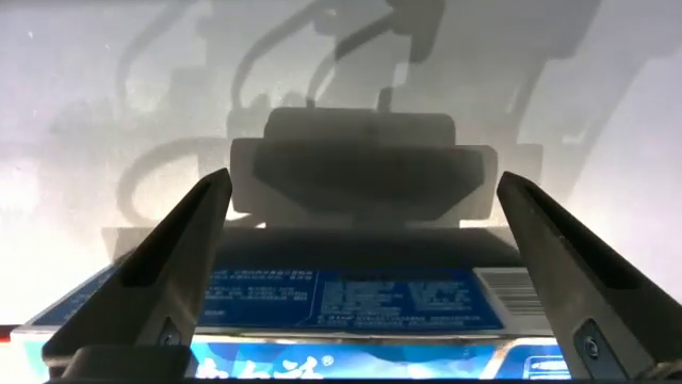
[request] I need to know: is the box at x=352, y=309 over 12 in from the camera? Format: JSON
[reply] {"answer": false}
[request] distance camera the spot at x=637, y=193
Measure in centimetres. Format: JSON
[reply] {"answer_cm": 14.2}
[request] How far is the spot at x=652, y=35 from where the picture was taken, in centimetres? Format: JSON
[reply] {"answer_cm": 12.8}
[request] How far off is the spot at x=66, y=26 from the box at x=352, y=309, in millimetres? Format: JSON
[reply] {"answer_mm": 152}
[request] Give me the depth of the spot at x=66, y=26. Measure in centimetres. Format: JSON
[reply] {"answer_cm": 13.5}
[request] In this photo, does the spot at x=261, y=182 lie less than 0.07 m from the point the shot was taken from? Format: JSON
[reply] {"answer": false}
